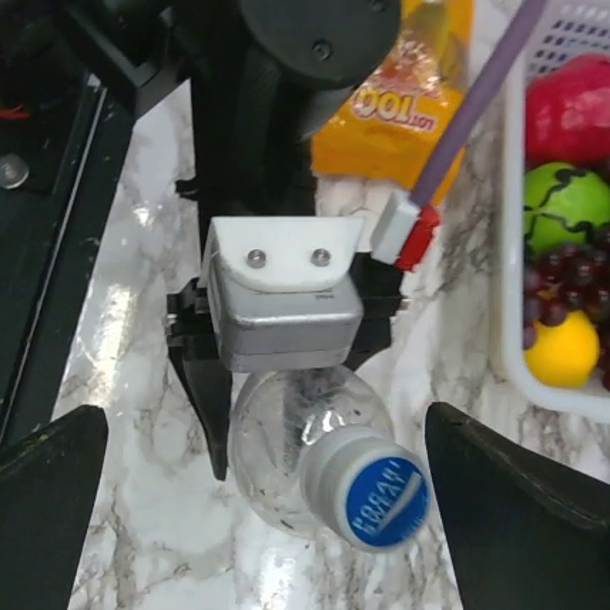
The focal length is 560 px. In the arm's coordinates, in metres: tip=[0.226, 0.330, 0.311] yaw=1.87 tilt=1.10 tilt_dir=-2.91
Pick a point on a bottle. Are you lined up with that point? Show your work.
Bottle: at (315, 456)
Going straight down, the gripper lands at: (251, 431)
Gap right in the image ≈ 0.017 m
Gap up in the image ≈ -0.009 m
Image right, in the arm's axes = (cos(yaw), sin(yaw)) = (cos(1.87), sin(1.87)) = (-0.295, 0.956)
Image up, in the arm's axes = (-sin(yaw), cos(yaw)) = (-0.956, -0.295)
Move = gap right × image right + gap up × image up = 0.017 × (-0.295, 0.956) + (-0.009) × (-0.956, -0.295) = (0.004, 0.019) m
Target = tip + move = (0.226, 0.330) + (0.004, 0.019) = (0.230, 0.349) m
Length of the move = √(0.004² + 0.019²) = 0.019 m
Lined up (within 0.02 m)? 0.019 < 0.02, so yes
